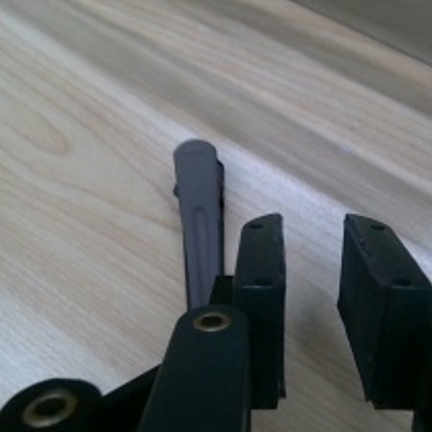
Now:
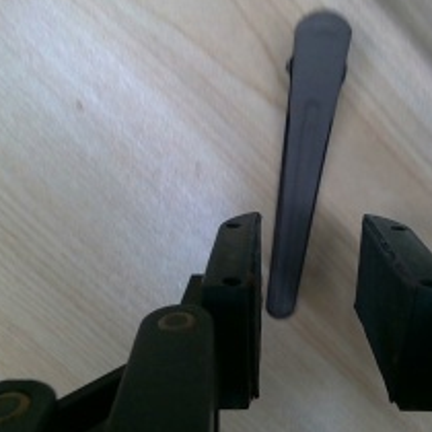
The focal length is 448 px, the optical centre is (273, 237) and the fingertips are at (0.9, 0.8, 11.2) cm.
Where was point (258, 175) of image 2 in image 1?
[166, 291]
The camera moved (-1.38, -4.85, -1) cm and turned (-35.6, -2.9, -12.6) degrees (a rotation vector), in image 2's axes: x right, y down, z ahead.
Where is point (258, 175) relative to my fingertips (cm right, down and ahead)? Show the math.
Match in image 1: (166, 291)
Lens distortion: small
Without the rotation = (166, 291) rotated by (35.6, 2.9, 12.6) degrees = (200, -33)
Disparity in y = -33 − 175 = -208 px
Pixels from centre = -33 − 237 = -270 px
Depth = (focal length × move down − pixels from centre × move ahead) / disparity = (448 × (-4.85) − (-270) × (-1)) / (-208) = (-2172.8 − 270) / (-208) = -2442.8 / (-208) = 11.7 cm
Right of the camera = (x − centre x) × depth / focal length = (258 − 273) × 11.7 / 448 = -0.4 cm
Down from the camera = (y − centre y) × depth / focal length = (175 − 237) × 11.7 / 448 = -1.6 cm
From the fingertips = (right, down, depth) − fingertips = (-0.4, -1.6, 11.7) − (0.9, 0.8, 11.2) = (-1.3, -2.4, 0.5) cm
Between the fingers? no
